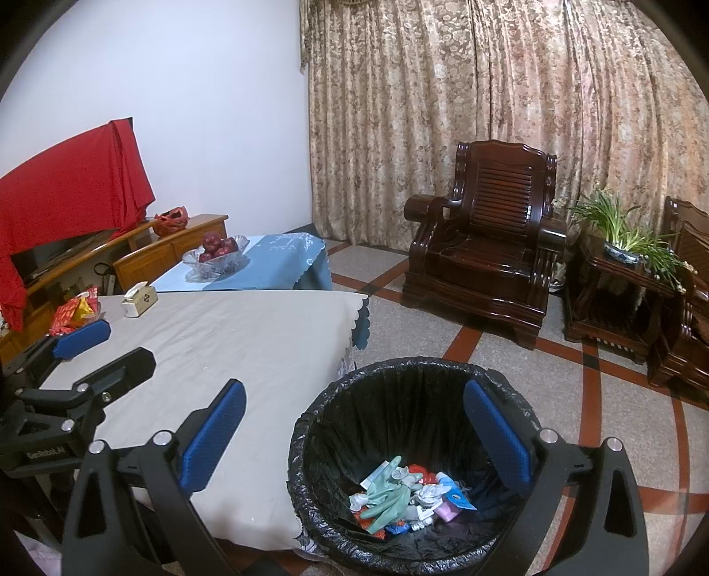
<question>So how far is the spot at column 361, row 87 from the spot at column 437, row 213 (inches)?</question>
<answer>Best guess: 61 in.</answer>
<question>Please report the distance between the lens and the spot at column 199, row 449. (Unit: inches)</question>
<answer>3 in or so.</answer>
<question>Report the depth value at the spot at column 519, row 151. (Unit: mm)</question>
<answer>1321 mm.</answer>
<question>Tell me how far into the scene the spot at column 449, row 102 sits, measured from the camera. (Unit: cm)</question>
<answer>152 cm or so.</answer>
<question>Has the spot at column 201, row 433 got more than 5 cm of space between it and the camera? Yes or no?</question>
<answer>yes</answer>
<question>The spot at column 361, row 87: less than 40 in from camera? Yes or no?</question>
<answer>no</answer>
